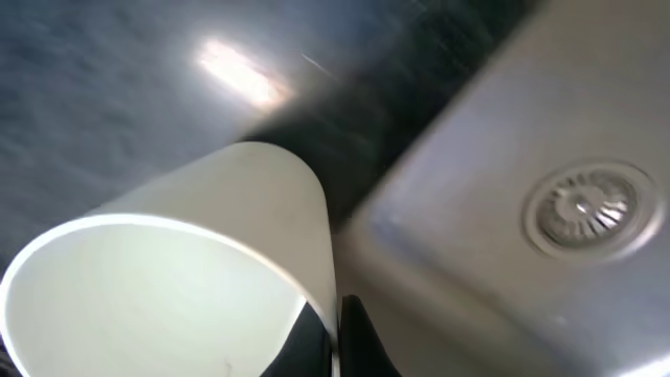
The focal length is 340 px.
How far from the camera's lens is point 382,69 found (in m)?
0.128

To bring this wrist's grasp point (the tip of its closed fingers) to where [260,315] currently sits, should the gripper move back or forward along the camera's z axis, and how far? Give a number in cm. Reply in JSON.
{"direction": "forward", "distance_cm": 3.8}

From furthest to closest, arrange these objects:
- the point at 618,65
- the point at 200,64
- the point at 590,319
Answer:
the point at 590,319 → the point at 200,64 → the point at 618,65

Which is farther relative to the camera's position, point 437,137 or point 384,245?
point 384,245

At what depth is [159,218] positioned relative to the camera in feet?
0.229

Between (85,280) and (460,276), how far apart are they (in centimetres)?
14.8

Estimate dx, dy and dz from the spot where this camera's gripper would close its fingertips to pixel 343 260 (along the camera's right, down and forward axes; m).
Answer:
(0.005, 0.003, 0.069)

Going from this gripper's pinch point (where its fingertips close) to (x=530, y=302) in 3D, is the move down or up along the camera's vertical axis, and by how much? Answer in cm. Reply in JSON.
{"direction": "down", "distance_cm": 2.2}

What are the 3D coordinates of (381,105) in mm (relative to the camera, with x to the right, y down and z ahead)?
(19, -34, 134)

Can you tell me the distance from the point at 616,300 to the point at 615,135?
0.258 ft

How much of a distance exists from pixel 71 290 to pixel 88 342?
0.054 ft

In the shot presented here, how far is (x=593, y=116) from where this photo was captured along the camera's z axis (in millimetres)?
123

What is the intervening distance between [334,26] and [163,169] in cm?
10.4

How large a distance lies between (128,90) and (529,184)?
0.572 ft

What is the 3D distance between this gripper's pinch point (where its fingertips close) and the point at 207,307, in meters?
0.061

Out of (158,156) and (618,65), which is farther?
(158,156)

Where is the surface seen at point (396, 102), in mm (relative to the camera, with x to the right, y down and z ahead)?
(24, -35, 132)

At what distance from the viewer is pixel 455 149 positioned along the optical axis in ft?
0.446

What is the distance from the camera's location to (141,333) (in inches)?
4.48

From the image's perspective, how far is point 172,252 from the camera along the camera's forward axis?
0.129 metres

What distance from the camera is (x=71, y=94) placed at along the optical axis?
155 mm

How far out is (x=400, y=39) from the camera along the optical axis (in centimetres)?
12.2

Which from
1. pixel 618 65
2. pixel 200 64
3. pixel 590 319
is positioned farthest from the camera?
pixel 590 319

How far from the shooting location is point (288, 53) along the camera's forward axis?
13.1 centimetres

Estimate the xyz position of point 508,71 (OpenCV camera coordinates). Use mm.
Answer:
(62, -43, 121)

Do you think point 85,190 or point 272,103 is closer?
point 272,103
